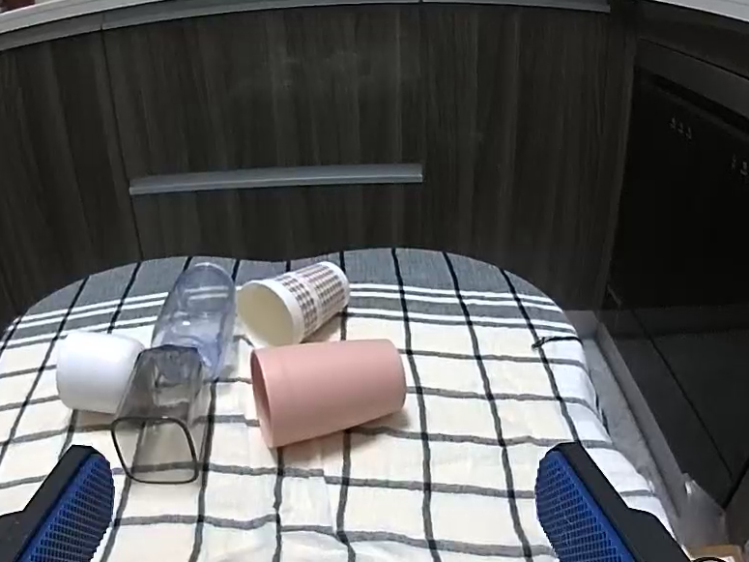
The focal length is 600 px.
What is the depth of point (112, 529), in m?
0.374
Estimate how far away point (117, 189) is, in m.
1.170
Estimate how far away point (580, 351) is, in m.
0.518
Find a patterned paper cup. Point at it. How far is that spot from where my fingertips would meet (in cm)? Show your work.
Where the fingertips would meet: pixel (330, 456), depth ≈ 12.9 cm
Patterned paper cup: pixel (285, 308), depth ≈ 50.9 cm
Ahead = object depth − fingertip depth = 50.9 − 12.9 = 38.0 cm
Right of the fingertips ≈ -3.5 cm
Down from the fingertips ≈ -2.3 cm
Straight-line distance = √(ahead² + right² + down²) = √(38.0² + (-3.5)² + (-2.3)²) = 38.2 cm
